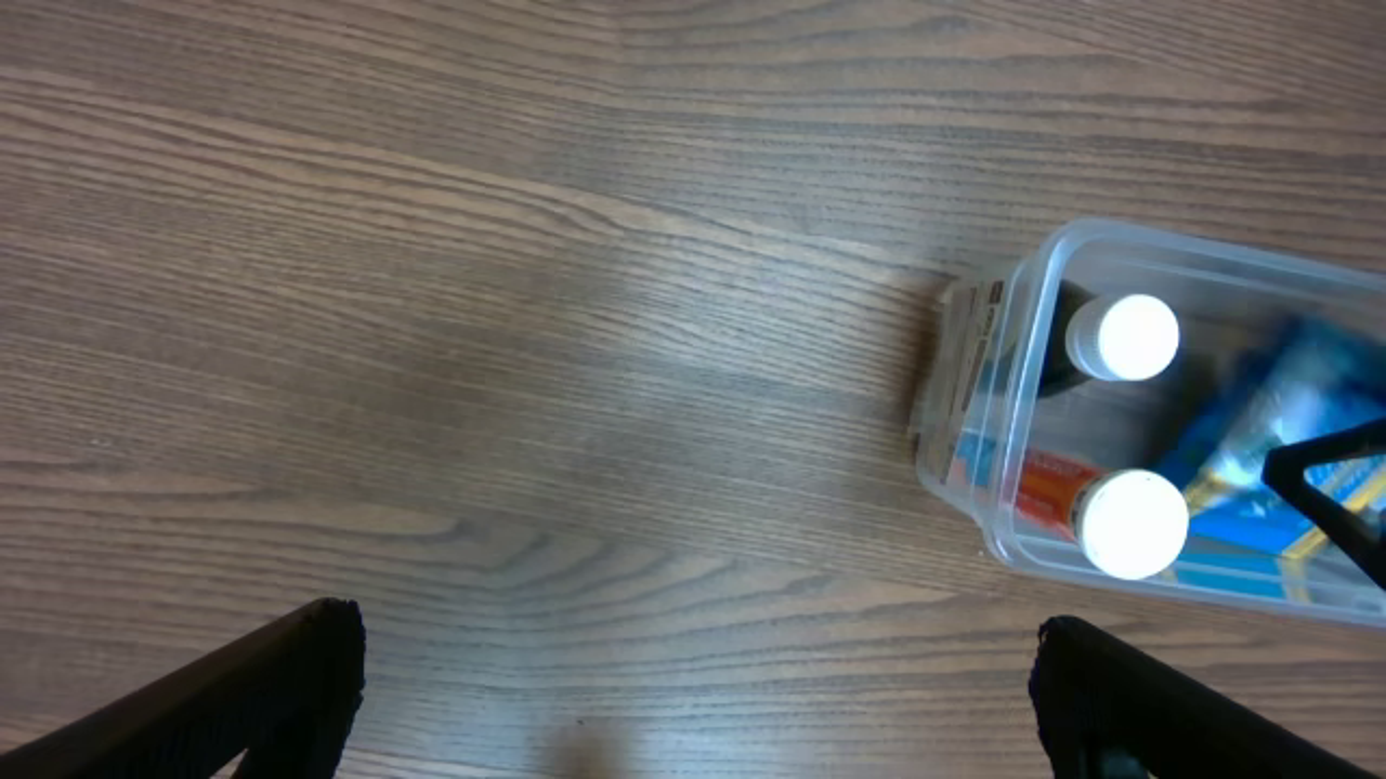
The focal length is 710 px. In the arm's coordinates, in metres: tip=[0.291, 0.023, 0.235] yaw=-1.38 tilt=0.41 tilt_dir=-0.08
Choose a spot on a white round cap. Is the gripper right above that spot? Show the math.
White round cap: pixel (1133, 509)
Where the gripper would land: (633, 433)
Offset right in the image ≈ 0.148 m
Offset up in the image ≈ -0.007 m
Image right, in the arm's axes = (cos(yaw), sin(yaw)) = (cos(-1.38), sin(-1.38)) = (0.190, -0.982)
Image up, in the arm's axes = (-sin(yaw), cos(yaw)) = (0.982, 0.190)
Move = offset right × image right + offset up × image up = 0.148 × (0.190, -0.982) + (-0.007) × (0.982, 0.190) = (0.021, -0.147) m
Goal = tip + move = (0.291, 0.023) + (0.021, -0.147) = (0.312, -0.124) m
Distance to move = √(0.021² + (-0.147)²) = 0.148 m
Lined up (within 0.02 m)? 0.148 ≥ 0.02, so no
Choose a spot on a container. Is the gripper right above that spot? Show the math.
Container: pixel (1296, 288)
Where the gripper would land: (633, 433)
Offset right in the image ≈ 0.260 m
Offset up in the image ≈ 0.068 m
Image right, in the arm's axes = (cos(yaw), sin(yaw)) = (cos(-1.38), sin(-1.38)) = (0.190, -0.982)
Image up, in the arm's axes = (-sin(yaw), cos(yaw)) = (0.982, 0.190)
Move = offset right × image right + offset up × image up = 0.260 × (0.190, -0.982) + 0.068 × (0.982, 0.190) = (0.116, -0.242) m
Goal = tip + move = (0.291, 0.023) + (0.116, -0.242) = (0.407, -0.219) m
Distance to move = √(0.116² + (-0.242)²) = 0.268 m
Lined up (within 0.02 m)? 0.268 ≥ 0.02, so no
